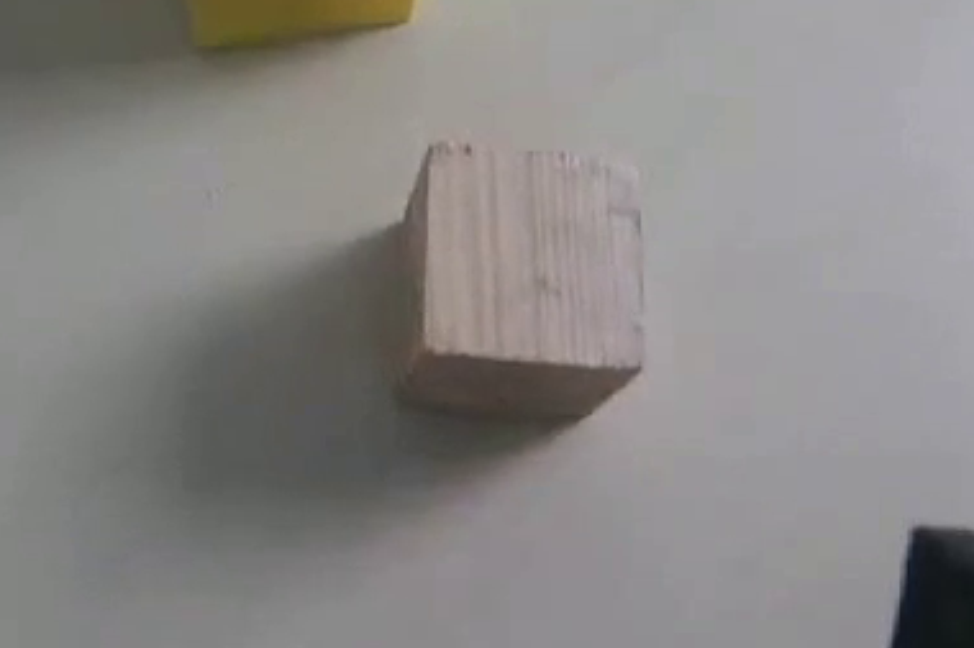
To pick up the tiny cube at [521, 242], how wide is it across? 5.2 cm
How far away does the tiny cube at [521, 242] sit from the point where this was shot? 28.1 cm
